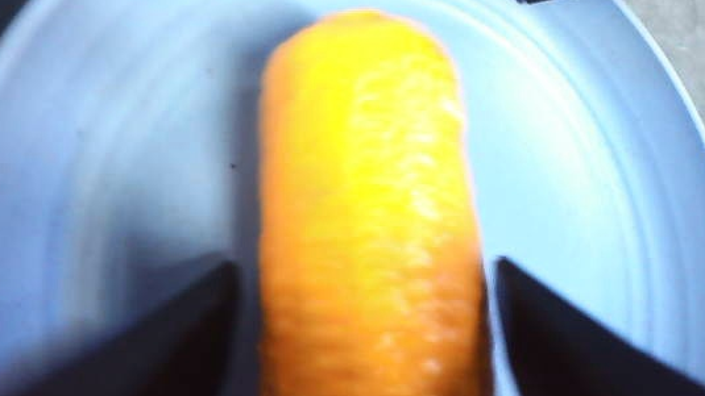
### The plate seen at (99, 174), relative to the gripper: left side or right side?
left

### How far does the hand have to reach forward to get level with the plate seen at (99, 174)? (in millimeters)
16 mm

